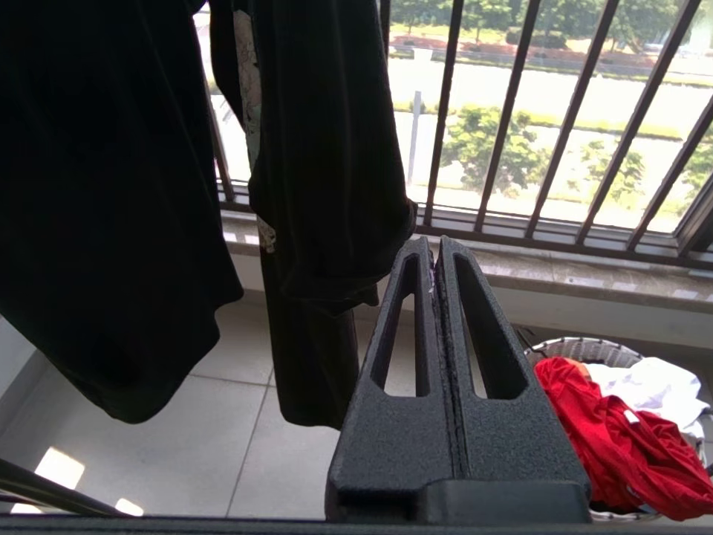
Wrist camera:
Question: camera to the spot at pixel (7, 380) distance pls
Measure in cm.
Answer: Estimated at 123.9 cm.

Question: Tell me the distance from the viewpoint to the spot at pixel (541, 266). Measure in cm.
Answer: Depth: 120.4 cm.

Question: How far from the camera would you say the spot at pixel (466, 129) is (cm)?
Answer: The camera is 104.0 cm from the spot at pixel (466, 129).

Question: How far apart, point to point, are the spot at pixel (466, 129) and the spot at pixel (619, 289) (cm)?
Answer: approx 55.7 cm

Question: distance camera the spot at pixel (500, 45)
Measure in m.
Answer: 0.889 m, roughly.

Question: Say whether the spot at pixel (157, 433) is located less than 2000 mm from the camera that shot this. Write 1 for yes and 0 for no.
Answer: 1

